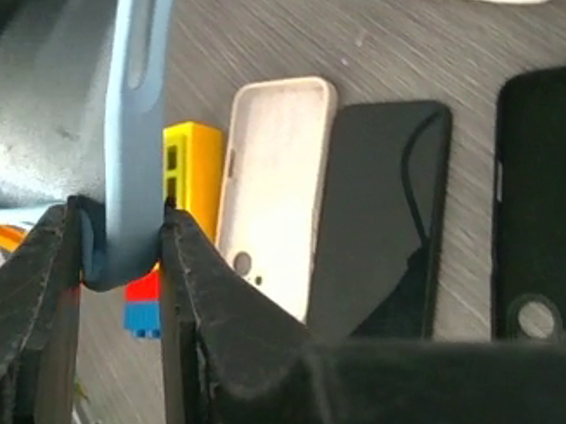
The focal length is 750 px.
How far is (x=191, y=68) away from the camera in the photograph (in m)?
0.55

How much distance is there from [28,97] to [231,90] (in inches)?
15.35

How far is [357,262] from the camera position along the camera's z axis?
1.411ft

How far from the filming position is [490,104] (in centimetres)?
40.4

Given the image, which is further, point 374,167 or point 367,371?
point 374,167

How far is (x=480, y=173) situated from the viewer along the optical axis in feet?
1.32

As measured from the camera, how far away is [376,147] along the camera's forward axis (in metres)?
0.43

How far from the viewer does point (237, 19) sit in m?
0.53

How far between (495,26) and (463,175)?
3.12 inches

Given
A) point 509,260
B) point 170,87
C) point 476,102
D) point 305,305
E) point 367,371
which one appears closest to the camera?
point 367,371

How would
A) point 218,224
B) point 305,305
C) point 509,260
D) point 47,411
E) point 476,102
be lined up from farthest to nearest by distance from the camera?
1. point 218,224
2. point 305,305
3. point 476,102
4. point 509,260
5. point 47,411

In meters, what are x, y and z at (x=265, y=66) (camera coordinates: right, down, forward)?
(-0.012, -0.098, 0.505)

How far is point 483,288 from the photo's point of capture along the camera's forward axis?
39.3cm

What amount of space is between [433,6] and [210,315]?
376 mm

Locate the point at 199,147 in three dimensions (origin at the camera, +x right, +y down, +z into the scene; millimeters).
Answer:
(-56, -43, 499)

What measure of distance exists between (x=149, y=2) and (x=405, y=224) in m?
0.32

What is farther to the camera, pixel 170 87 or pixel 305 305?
pixel 170 87

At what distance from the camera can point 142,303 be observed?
499mm

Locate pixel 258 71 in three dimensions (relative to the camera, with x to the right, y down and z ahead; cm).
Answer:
(-1.7, -9.5, 50.7)

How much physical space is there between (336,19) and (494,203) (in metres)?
0.16

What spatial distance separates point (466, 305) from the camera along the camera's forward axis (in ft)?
1.30

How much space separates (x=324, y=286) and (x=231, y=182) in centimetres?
10.3

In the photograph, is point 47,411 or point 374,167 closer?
point 47,411
